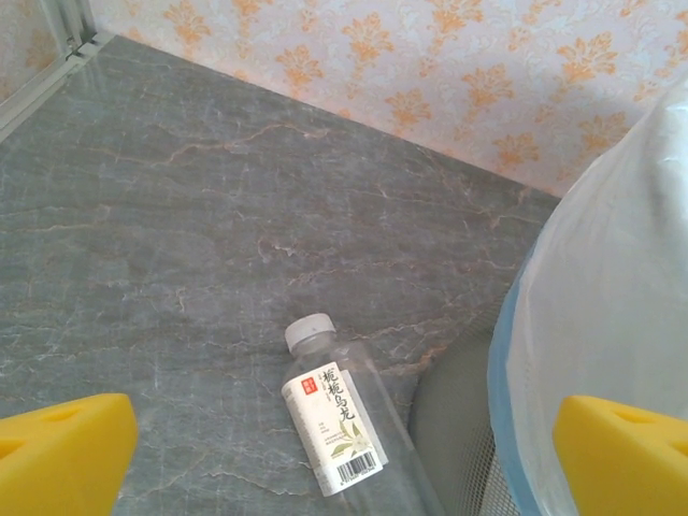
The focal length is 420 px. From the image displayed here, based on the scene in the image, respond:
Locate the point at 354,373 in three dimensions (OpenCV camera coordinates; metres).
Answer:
(0.013, 0.096, 0.354)

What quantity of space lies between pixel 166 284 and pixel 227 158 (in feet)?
0.53

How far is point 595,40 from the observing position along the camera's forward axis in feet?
1.33

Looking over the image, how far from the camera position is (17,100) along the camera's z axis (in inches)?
18.41

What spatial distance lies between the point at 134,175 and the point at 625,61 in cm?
49.7

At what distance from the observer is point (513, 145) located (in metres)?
0.52

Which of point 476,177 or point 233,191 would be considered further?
point 476,177

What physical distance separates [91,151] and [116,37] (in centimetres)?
19.1

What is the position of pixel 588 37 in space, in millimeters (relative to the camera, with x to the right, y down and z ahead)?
(241, -214, 403)

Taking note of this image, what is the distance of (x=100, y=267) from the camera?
0.36 meters

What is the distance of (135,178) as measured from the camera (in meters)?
0.41

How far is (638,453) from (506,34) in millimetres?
452

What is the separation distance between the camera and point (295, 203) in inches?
17.54

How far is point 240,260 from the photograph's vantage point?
15.61 inches

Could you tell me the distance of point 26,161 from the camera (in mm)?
398

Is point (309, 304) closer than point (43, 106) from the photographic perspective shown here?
Yes

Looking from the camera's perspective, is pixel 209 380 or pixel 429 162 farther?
pixel 429 162
